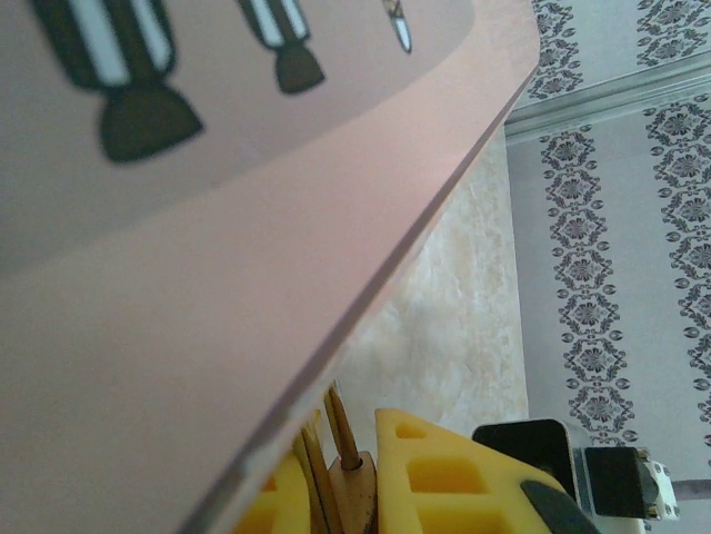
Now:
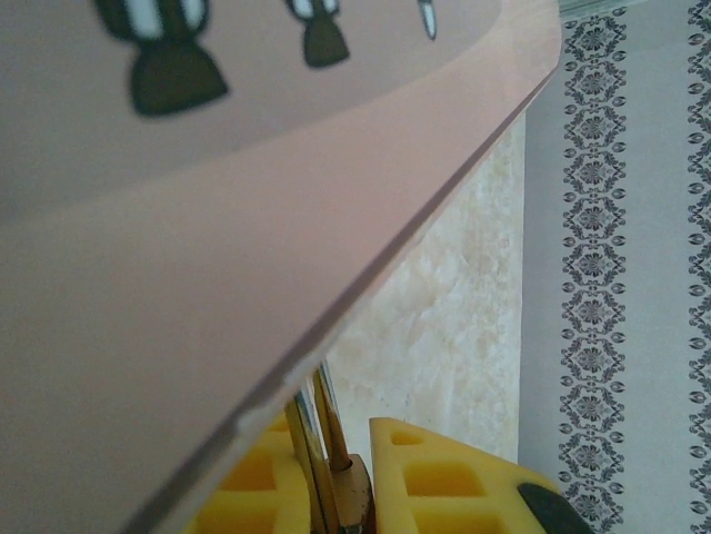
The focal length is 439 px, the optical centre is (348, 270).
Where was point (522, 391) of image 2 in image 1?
hidden
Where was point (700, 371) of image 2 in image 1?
out of view
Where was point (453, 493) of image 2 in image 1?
on the gripper
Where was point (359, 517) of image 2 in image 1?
on the gripper
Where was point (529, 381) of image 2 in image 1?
hidden
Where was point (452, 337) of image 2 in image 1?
hidden
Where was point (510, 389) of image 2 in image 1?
hidden
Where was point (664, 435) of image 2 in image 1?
out of view
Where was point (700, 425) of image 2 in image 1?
out of view
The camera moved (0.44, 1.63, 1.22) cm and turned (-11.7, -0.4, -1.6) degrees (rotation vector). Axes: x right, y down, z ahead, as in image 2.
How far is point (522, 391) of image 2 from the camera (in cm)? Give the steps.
Same point in image 1: hidden, so can't triangulate
Depth by eye ≈ 58.1 cm
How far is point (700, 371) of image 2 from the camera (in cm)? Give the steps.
Same point in image 1: out of view, so can't triangulate
Depth by eye ≈ 48.6 cm
